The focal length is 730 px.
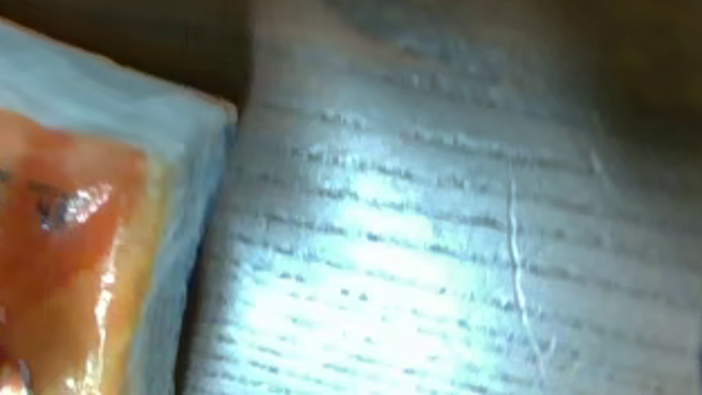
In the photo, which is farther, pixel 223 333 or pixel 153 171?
pixel 223 333

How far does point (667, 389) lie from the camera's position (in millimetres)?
103

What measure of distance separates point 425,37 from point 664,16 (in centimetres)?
2.7

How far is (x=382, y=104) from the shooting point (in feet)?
0.306

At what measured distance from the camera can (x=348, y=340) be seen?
0.111 metres

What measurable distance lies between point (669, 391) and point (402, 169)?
0.155ft

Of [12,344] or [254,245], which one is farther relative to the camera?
[254,245]

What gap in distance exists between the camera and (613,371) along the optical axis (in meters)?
0.104

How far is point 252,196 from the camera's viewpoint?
0.339 ft

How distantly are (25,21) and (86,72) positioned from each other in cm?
1.6

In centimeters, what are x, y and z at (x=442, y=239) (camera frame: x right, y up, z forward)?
(1.2, -0.5, 10.0)

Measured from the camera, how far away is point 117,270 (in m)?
0.082

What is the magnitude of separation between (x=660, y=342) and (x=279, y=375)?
0.182ft

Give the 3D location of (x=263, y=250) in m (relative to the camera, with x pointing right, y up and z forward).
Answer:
(-0.013, -0.007, 0.107)

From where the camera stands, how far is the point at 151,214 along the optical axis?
8.1cm

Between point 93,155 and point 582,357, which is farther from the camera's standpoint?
point 582,357

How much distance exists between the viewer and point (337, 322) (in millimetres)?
110

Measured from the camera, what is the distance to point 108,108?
0.084 m

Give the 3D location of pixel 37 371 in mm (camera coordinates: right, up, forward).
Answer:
(-37, -20, 86)

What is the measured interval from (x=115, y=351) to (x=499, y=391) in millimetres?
55
